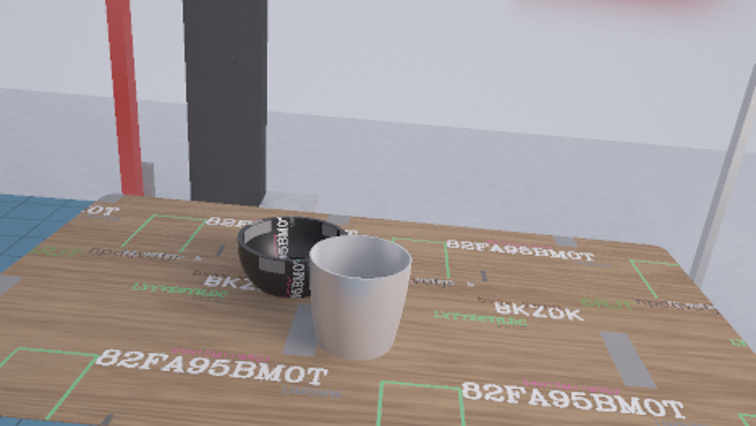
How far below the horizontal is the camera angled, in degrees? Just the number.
21
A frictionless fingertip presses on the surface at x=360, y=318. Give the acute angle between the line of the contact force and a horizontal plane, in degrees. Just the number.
6
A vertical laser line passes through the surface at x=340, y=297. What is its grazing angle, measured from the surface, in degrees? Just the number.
3
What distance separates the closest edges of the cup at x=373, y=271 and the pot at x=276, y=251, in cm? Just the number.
2.6
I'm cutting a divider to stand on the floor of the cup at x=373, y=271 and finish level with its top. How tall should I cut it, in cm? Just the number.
7.2
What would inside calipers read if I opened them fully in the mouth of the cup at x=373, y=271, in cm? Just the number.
7.7
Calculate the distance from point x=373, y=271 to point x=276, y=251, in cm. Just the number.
14.1
